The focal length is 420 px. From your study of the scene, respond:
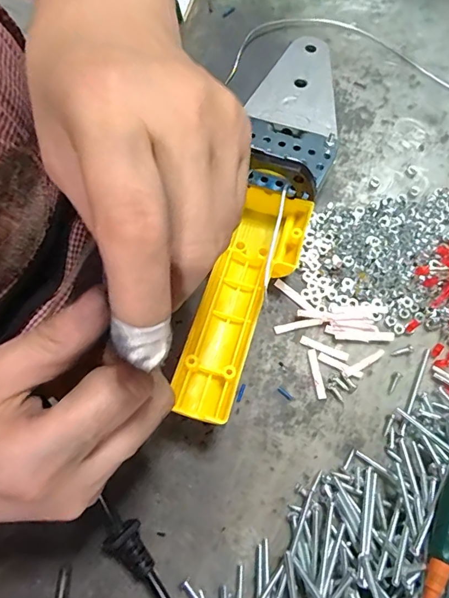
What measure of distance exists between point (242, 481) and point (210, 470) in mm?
19

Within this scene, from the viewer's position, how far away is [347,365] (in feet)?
0.837

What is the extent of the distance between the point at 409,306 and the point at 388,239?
46 millimetres

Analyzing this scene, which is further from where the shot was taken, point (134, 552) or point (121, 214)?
point (134, 552)

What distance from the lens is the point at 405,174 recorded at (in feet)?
0.952

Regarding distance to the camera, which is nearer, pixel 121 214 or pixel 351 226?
pixel 121 214

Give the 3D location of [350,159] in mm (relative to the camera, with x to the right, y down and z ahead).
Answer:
(92, -100, 296)

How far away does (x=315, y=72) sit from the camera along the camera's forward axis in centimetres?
29.7

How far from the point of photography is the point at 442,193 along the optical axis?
28.3 centimetres

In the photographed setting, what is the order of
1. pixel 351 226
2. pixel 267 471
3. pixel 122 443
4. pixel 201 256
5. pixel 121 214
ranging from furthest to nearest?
pixel 351 226
pixel 267 471
pixel 122 443
pixel 201 256
pixel 121 214

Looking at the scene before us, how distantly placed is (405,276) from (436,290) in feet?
0.074

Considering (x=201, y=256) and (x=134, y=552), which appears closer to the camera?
(x=201, y=256)

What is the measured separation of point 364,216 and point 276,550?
0.706 feet

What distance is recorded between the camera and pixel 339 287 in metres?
0.268

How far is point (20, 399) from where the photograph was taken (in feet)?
0.542

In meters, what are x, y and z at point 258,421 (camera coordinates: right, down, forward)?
(0.022, 0.075, 0.252)

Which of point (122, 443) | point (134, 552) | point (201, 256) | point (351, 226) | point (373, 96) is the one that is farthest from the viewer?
point (373, 96)

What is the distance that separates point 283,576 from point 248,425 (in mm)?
81

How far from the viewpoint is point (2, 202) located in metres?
0.271

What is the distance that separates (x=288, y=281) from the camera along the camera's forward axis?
27.5cm

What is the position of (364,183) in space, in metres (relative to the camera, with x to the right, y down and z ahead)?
(0.101, -0.082, 0.291)

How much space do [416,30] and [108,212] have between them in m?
0.334

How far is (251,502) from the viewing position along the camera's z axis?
0.242 metres
